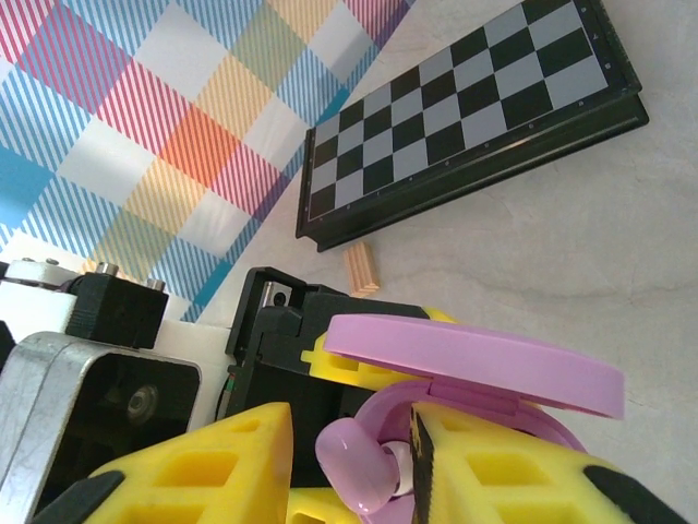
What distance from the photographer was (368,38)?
69.6cm

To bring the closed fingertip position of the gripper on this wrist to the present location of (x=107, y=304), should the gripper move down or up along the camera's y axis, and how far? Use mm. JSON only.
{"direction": "up", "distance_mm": 25}

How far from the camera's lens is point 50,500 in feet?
0.269

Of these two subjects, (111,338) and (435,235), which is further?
(435,235)

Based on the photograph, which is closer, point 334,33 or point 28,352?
point 28,352

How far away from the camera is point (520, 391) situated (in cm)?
6.7

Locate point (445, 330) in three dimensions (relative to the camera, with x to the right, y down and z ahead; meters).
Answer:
(0.017, 0.011, 0.073)

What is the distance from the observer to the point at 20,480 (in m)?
0.081

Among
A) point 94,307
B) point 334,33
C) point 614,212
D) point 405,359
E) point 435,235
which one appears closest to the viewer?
point 405,359

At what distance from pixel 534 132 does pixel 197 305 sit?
0.572 meters

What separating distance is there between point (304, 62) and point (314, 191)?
0.837 ft

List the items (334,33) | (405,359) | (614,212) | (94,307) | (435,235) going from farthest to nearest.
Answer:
(334,33) > (435,235) > (614,212) > (94,307) > (405,359)

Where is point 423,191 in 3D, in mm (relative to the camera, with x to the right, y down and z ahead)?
(80, -72, 431)

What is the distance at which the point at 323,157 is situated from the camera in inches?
21.50

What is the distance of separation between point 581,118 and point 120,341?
375 millimetres

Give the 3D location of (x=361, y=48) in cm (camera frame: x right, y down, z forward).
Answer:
(2.9, -35.1, 69.6)

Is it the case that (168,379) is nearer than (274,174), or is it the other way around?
(168,379)

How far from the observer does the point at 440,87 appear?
46.1 centimetres

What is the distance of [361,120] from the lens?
528 mm

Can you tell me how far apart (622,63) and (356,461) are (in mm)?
381

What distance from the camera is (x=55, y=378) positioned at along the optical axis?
86 mm

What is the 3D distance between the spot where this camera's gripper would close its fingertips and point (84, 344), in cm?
6.1

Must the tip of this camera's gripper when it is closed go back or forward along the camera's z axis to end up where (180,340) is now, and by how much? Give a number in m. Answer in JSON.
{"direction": "forward", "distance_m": 0.049}

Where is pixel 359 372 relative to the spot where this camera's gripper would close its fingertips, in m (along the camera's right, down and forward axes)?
(0.003, -0.005, 0.026)

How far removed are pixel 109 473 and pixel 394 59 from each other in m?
0.653

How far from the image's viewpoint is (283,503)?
0.082 m

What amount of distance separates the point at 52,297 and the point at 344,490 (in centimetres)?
8.6
